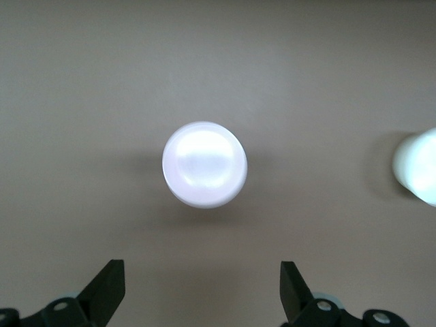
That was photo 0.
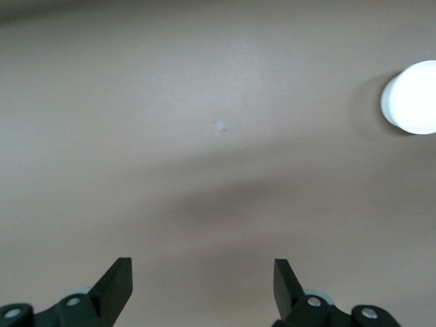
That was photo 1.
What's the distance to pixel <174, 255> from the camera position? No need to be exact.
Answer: 0.54 metres.
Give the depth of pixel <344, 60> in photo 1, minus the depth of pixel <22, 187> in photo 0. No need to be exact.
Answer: 0.06 metres.
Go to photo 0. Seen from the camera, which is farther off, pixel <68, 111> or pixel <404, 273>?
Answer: Pixel <404, 273>.
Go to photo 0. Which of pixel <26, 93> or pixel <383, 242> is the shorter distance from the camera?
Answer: Pixel <26, 93>.
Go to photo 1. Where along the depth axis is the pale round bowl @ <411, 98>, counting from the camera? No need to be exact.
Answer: 0.46 metres.
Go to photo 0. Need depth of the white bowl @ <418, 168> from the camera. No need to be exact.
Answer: 0.40 metres.
